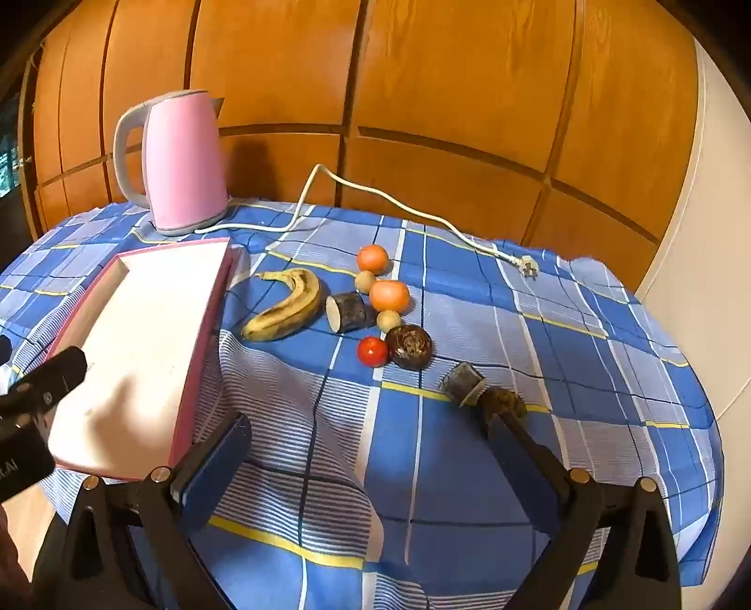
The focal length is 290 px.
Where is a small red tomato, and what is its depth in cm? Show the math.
Position in the image: (371, 350)
Opposite edges: (356, 352), (387, 352)
Span in pixels = 387 − 356 = 31 px
Actual span ≈ 2.6 cm
Depth = focal length × actual span / span in pixels = 290 × 2.6 / 31 = 24.3 cm
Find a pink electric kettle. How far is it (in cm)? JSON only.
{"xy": [181, 155], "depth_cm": 30.8}
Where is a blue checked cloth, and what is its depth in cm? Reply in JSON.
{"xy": [387, 452], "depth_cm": 18.8}
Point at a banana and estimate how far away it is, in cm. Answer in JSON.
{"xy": [282, 318], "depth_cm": 24.5}
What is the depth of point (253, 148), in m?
0.464
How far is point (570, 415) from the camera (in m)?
0.228
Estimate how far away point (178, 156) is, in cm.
30.7
